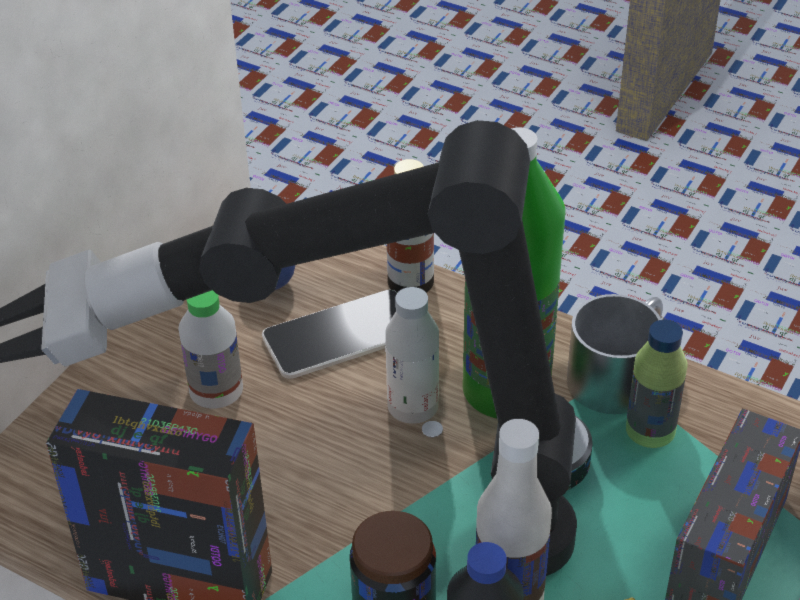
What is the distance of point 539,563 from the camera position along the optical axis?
118.0cm

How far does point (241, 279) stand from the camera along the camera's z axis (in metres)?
1.185

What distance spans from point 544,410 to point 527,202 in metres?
0.194

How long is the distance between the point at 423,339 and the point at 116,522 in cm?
33.2

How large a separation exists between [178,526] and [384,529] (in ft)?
0.550

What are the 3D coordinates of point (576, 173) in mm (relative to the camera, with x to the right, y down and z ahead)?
(386, -277, 3176)

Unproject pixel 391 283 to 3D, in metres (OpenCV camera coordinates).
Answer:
(-0.009, -0.018, 1.550)

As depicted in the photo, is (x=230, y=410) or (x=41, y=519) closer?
(x=41, y=519)

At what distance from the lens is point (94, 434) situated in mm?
1149

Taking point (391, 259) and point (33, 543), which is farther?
point (391, 259)

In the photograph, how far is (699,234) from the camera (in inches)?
119.04

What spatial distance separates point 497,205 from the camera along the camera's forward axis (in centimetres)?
100.2

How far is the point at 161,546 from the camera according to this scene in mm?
1202

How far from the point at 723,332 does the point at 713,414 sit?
1430mm

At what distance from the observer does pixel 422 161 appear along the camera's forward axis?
10.545 ft

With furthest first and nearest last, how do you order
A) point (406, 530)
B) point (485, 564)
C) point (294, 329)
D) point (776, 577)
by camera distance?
point (294, 329) > point (776, 577) > point (406, 530) > point (485, 564)

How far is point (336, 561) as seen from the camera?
1301mm
